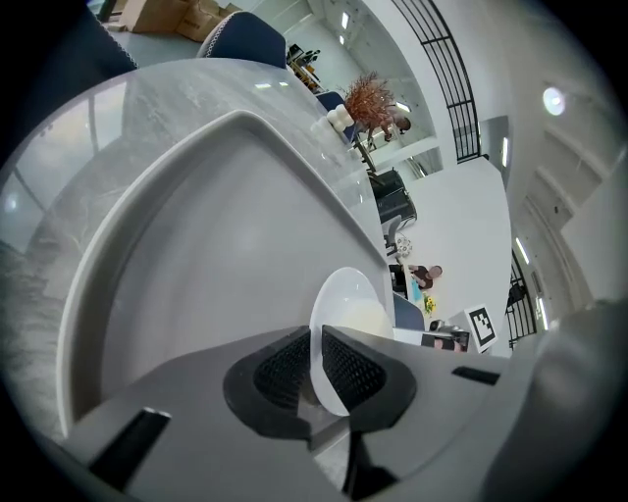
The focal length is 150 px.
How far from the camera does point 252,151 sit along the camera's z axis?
11.1cm

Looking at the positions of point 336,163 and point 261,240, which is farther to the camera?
point 336,163

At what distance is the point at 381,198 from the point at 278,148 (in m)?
3.315

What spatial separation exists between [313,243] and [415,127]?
5.048m

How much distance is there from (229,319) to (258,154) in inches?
5.32

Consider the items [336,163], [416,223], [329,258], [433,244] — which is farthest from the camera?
[416,223]

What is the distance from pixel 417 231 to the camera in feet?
8.683

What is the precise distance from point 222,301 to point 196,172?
8.0 cm

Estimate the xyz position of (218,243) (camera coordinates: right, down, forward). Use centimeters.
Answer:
(-5.8, -0.5, 7.9)

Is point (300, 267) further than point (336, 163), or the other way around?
point (336, 163)

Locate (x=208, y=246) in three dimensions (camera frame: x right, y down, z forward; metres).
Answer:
(-0.062, -0.003, 0.074)

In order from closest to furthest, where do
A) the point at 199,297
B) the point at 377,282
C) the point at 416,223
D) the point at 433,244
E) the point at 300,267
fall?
1. the point at 199,297
2. the point at 300,267
3. the point at 377,282
4. the point at 433,244
5. the point at 416,223

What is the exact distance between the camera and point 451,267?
78.70 inches

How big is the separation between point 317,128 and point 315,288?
39.2cm

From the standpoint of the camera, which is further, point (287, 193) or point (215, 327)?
point (287, 193)

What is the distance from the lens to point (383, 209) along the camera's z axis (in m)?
2.796

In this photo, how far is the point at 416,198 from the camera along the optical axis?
2911 mm

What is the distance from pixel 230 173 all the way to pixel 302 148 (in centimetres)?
17.7

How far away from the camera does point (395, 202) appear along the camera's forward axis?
2671 mm

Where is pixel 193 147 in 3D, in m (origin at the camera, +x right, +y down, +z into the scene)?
(-0.071, -0.061, 0.061)

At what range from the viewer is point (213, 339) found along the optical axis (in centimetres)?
6.4

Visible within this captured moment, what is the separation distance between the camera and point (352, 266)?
212 millimetres

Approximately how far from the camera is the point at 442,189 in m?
2.562
